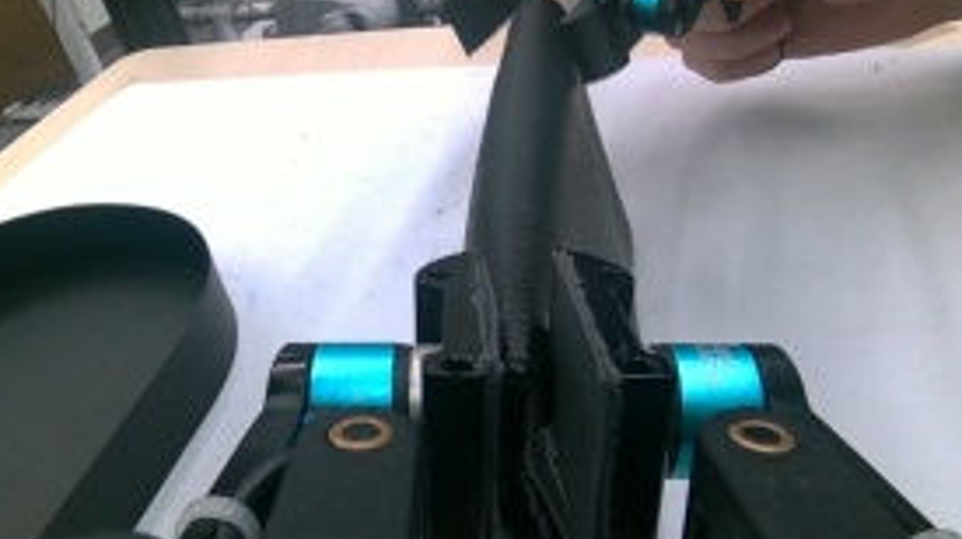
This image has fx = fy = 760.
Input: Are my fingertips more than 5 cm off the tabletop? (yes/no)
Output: Yes.
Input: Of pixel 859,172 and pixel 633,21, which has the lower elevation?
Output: pixel 859,172
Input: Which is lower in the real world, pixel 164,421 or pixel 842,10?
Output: pixel 164,421
